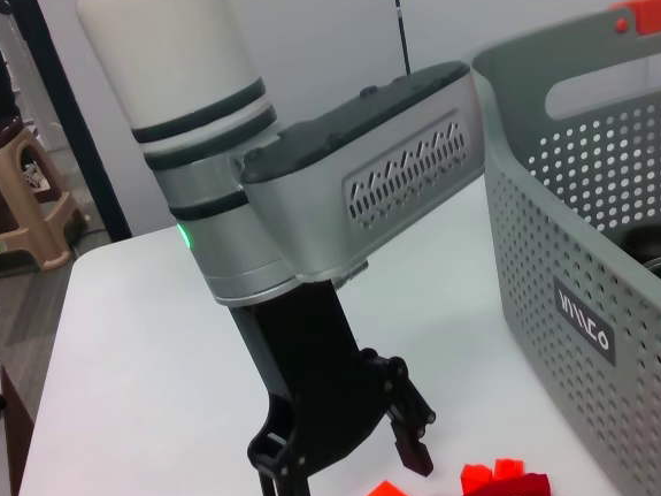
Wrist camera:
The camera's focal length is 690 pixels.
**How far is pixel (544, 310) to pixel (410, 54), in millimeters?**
about 559 millimeters

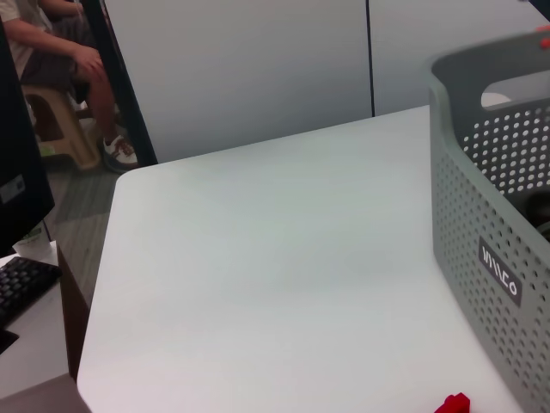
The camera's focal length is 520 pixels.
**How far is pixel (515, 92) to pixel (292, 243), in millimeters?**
about 524 millimeters

